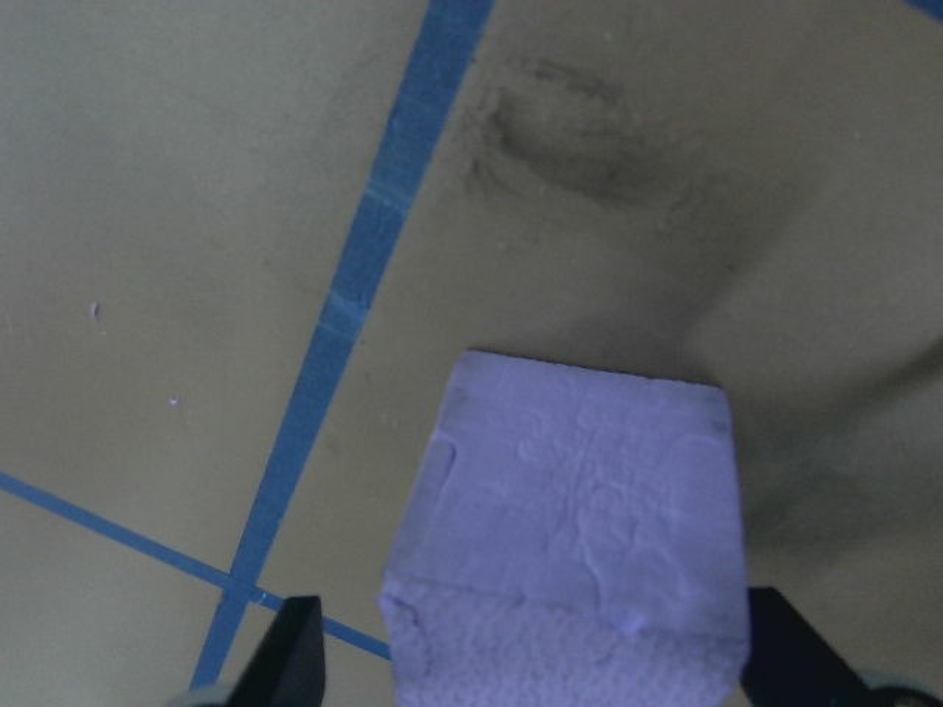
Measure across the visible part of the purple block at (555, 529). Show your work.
Physical span ≈ 5.8 cm
Opposite edges: (398, 529), (741, 529)
Apparent span = 741 - 398 = 343 px
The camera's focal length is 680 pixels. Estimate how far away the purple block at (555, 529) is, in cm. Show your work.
Distance from the camera = focal length · physical span / apparent span = 680 · 5.8 / 343 = 11.5 cm
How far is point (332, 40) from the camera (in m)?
0.123
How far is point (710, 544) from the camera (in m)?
0.113
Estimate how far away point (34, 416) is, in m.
0.207
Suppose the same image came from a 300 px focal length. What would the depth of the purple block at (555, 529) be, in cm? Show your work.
Distance from the camera = focal length · physical span / apparent span = 300 · 5.8 / 343 = 5.1 cm
